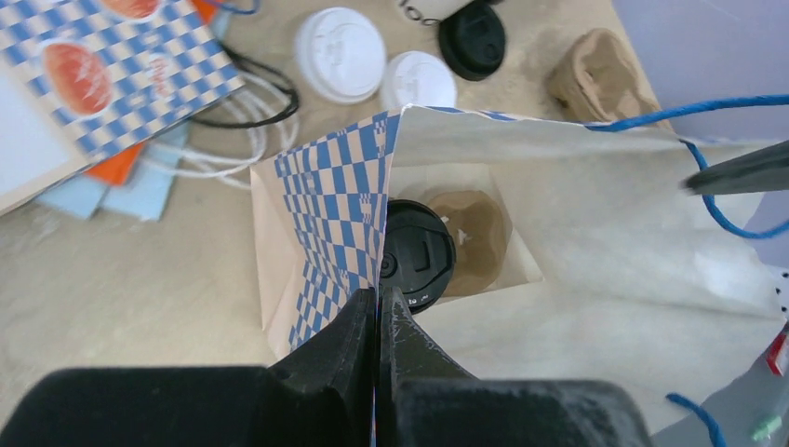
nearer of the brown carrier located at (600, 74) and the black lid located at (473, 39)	black lid
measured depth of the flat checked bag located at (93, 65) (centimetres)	29.5
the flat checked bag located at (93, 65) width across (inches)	1.4
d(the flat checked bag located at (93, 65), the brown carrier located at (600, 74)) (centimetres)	55.1
